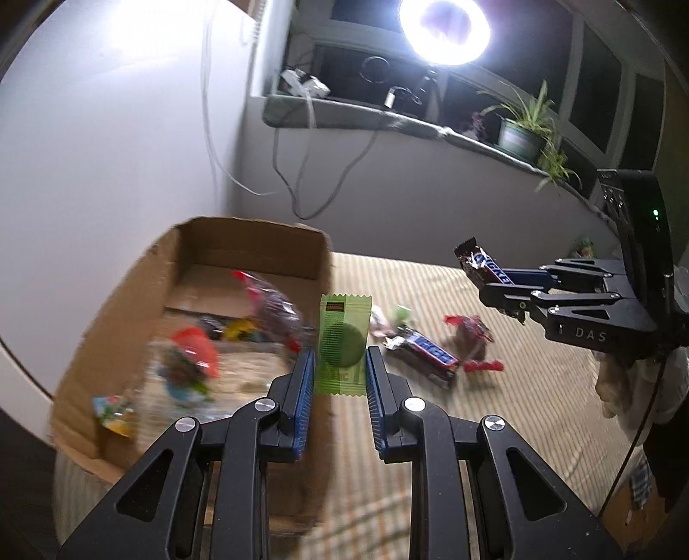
point (158, 200) / the pale wrapped sweet at (377, 324) distance: 0.313 m
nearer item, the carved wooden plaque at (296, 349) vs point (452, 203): no carved wooden plaque in view
